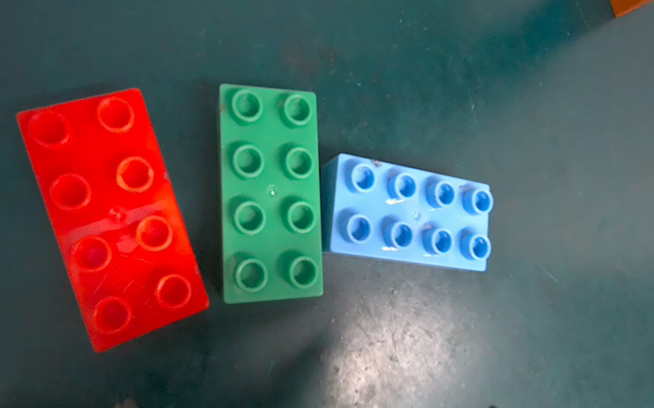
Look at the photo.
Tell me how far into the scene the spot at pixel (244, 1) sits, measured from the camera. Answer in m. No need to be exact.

approx. 0.14 m

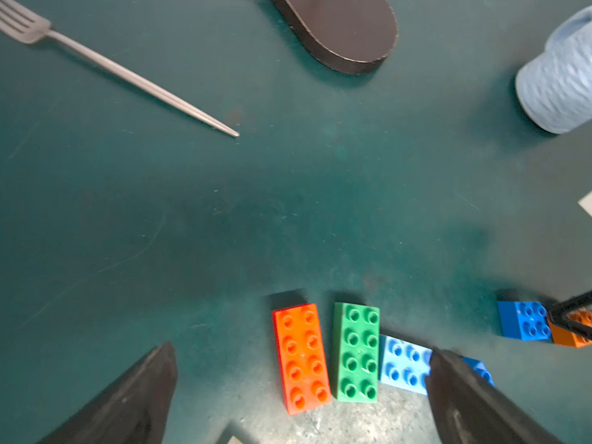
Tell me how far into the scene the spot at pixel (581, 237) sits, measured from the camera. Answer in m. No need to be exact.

approx. 0.31 m

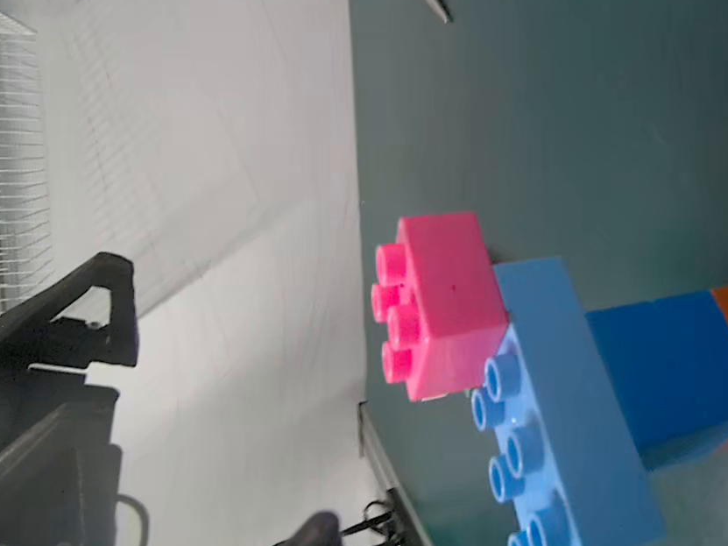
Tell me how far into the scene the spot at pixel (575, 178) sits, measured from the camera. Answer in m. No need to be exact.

approx. 0.24 m

